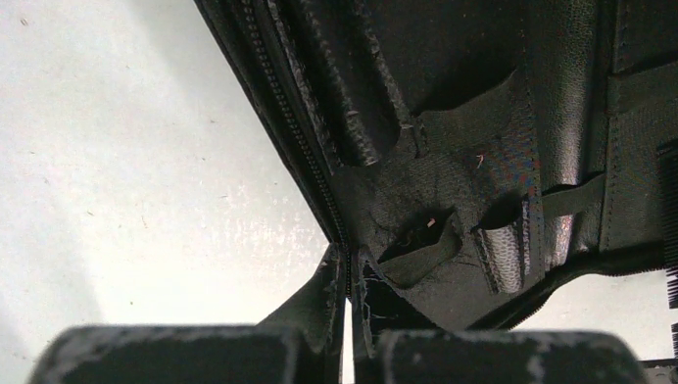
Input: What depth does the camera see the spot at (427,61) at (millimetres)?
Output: about 144 millimetres
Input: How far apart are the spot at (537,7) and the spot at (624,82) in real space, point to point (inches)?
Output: about 2.0 inches
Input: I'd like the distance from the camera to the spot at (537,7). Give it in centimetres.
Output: about 14.2 centimetres
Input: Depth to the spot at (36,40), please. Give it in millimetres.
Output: about 129 millimetres
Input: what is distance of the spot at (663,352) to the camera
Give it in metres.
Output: about 0.324 metres
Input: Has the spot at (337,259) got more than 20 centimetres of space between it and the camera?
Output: no
